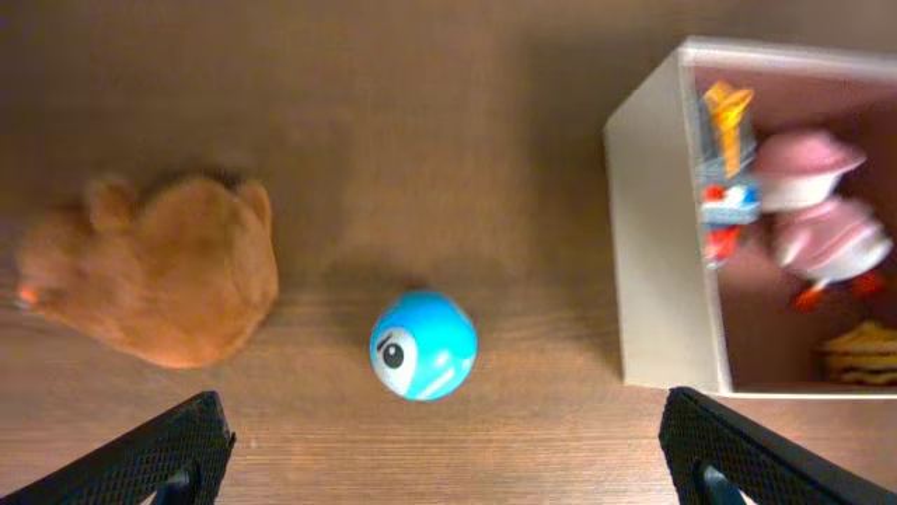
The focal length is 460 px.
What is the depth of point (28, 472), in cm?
24.0
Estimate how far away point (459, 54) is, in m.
0.332
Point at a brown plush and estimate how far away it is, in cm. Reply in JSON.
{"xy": [147, 274], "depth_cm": 19.8}
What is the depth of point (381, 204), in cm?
30.0
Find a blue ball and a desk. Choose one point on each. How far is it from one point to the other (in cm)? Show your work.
Blue ball: pixel (425, 344), depth ≈ 22.8 cm
Desk: pixel (419, 126), depth ≈ 31.5 cm
Gap across the image ≈ 13.3 cm
Depth gap = 31.5 − 22.8 = 8.7 cm
Straight-line distance = √(gap across the image² + depth gap²) = √(13.3² + 8.7²) = 15.9 cm
